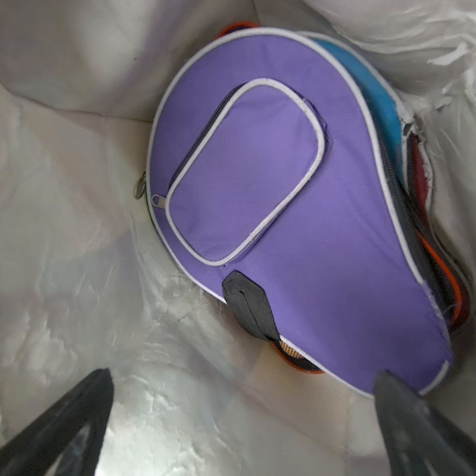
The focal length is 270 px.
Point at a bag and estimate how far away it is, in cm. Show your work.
Location: (290, 171)
Edge pixels: (177, 75), (447, 329)
Size in pixels = √((447 − 177)² + (329 − 75)²) = 371 px
Real size ≈ 24.8 cm
Distance = focal length × real size ÷ size in pixels = 270 × 24.8 ÷ 371 = 18.0 cm
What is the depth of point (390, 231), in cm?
16.2
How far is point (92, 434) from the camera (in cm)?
7.6
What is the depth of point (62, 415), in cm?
6.7
